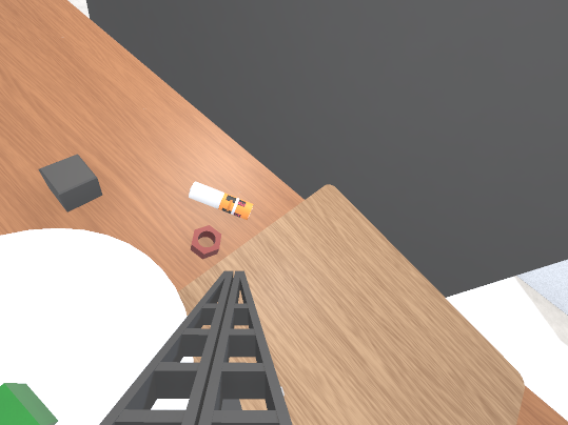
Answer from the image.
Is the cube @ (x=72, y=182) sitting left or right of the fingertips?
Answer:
Left.
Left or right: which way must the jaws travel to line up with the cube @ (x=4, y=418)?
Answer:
Left.
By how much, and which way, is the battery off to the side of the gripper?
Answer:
3.4 centimeters left.
